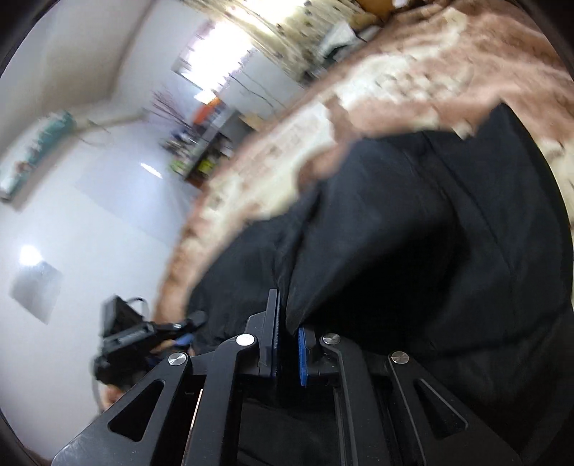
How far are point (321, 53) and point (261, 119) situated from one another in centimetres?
81.0

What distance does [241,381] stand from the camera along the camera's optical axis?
0.205 feet

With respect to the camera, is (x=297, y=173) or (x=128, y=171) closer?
(x=297, y=173)

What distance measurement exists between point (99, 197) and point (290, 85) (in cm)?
178.0

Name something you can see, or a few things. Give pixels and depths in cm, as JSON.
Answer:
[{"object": "blanket", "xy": [395, 82], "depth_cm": 37.1}]

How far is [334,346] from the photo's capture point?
73mm

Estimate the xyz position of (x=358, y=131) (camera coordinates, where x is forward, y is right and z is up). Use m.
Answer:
(0.377, 0.143, 0.212)

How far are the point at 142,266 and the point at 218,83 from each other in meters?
1.652

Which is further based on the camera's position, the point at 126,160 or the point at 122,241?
the point at 126,160

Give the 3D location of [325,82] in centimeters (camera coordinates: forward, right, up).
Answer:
(73.0, 16.3, 64.8)

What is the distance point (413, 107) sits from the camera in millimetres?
287

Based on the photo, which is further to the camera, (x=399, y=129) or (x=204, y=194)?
(x=204, y=194)

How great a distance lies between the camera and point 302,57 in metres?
1.225

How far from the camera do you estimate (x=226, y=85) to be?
154.0 centimetres

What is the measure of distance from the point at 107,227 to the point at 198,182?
99.2 centimetres

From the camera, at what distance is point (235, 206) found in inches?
27.43

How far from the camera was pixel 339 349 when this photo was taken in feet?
0.232

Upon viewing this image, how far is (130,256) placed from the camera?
1334 mm
